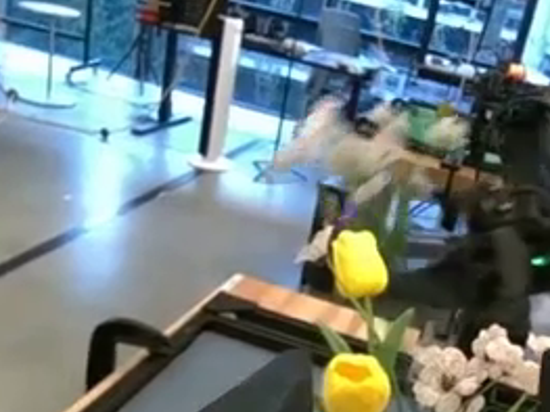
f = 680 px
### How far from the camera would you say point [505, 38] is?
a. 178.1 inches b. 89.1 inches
a. 178.1 inches

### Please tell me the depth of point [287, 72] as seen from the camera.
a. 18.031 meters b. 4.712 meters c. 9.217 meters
b. 4.712 meters

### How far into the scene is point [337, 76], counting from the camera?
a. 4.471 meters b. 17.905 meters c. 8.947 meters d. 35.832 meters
a. 4.471 meters

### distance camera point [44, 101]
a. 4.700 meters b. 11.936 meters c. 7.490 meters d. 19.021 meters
a. 4.700 meters

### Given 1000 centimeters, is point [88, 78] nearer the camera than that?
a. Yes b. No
a. Yes

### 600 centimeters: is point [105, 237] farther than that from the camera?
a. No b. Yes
a. No

